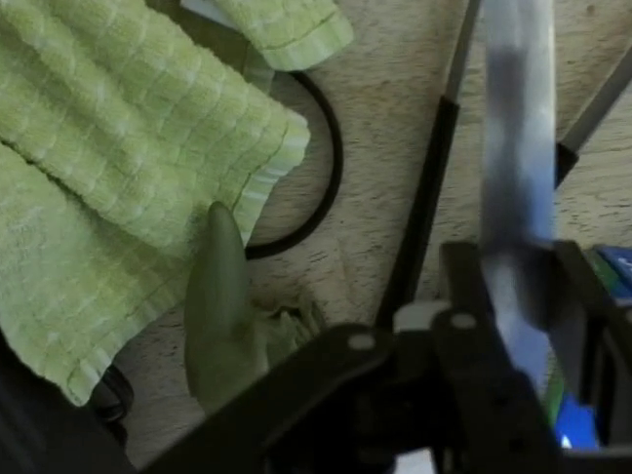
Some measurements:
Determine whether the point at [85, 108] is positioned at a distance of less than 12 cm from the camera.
no
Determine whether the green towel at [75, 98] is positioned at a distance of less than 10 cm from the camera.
no
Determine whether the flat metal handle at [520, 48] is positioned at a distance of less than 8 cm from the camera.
no
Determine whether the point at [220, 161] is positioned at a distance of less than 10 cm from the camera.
no
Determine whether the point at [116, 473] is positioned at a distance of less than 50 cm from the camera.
yes
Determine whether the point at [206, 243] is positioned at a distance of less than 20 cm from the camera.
no
